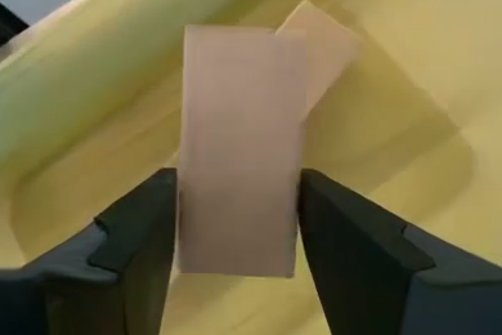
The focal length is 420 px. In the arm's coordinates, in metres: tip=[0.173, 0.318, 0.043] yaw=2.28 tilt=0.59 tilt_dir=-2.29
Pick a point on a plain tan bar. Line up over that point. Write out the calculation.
Plain tan bar: at (234, 165)
Going straight down, the gripper lands at: (244, 190)
Error right in the image: about -0.002 m
Error up in the image: about 0.006 m
Image right, in the arm's axes = (cos(yaw), sin(yaw)) = (cos(2.28), sin(2.28)) = (-0.651, 0.759)
Image up, in the arm's axes = (-sin(yaw), cos(yaw)) = (-0.759, -0.651)
Move = error right * image right + error up * image up = -0.002 * (-0.651, 0.759) + 0.006 * (-0.759, -0.651) = (-0.003, -0.005) m
New position = tip + move = (0.173, 0.318) + (-0.003, -0.005) = (0.170, 0.313) m
Distance to move = sqrt((-0.003)^2 + (-0.005)^2) = 0.006 m
Lined up before the move (within 0.02 m)? 0.006 < 0.02, so yes
